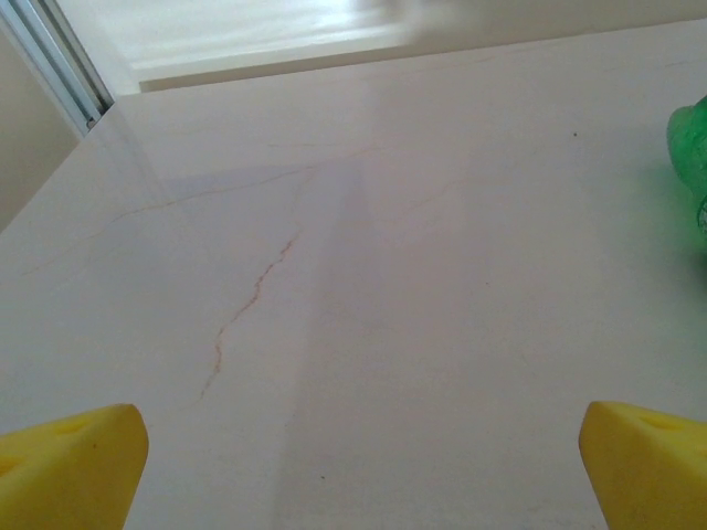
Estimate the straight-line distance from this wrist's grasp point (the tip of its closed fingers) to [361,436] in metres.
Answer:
0.072

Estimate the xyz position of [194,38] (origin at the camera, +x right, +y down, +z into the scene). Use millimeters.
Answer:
(-152, -216, 411)

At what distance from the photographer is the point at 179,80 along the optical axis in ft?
1.446

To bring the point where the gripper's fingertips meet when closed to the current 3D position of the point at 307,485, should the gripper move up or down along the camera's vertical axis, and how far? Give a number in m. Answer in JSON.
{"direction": "down", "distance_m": 0.042}

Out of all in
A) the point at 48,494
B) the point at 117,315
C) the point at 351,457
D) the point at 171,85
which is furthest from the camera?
the point at 171,85

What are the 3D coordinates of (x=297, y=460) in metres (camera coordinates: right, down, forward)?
(-0.020, 0.071, 0.157)

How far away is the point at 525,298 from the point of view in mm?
190

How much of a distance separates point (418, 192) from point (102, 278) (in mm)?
184

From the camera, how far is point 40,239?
10.85 inches

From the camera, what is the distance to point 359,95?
341 mm

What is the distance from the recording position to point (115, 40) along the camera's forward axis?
41.6 centimetres

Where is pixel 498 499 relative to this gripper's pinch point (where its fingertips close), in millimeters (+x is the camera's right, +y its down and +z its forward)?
(45, 41, 45)

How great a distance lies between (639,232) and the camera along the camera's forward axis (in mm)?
206

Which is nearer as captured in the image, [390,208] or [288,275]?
[288,275]

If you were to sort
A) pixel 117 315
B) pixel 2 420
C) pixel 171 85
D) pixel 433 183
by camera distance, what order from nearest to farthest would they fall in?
pixel 2 420
pixel 117 315
pixel 433 183
pixel 171 85

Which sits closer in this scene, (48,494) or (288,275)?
(48,494)

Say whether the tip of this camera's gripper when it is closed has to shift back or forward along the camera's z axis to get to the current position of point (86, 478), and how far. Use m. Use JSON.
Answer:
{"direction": "back", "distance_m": 0.017}

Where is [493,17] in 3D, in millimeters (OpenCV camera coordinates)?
(126, -224, 390)

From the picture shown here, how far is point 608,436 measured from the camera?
84mm

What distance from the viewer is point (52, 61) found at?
0.405 meters

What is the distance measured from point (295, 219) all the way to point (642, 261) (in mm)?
175

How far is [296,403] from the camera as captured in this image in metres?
0.172

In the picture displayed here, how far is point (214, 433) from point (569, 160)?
0.763ft

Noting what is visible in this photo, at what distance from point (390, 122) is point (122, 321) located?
21.3 centimetres

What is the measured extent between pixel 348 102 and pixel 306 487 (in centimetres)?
27.7

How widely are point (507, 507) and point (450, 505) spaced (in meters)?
0.018
